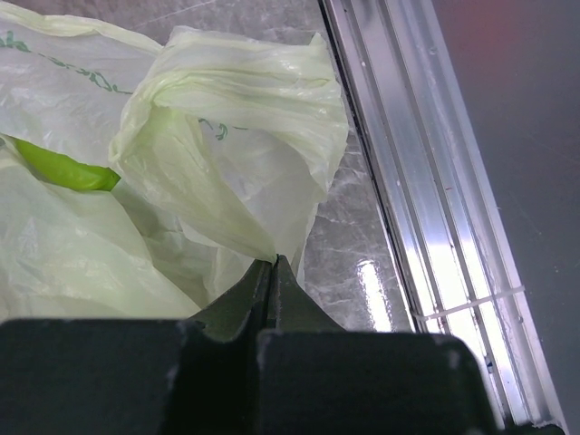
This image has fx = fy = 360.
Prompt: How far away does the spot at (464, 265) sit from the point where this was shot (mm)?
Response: 298 mm

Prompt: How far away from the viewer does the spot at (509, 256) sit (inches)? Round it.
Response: 12 in

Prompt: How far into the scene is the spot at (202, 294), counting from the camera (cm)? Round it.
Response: 27 cm

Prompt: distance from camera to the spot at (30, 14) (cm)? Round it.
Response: 30 cm

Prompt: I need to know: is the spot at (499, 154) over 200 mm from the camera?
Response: yes

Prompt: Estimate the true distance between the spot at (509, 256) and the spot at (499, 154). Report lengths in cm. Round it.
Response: 9 cm

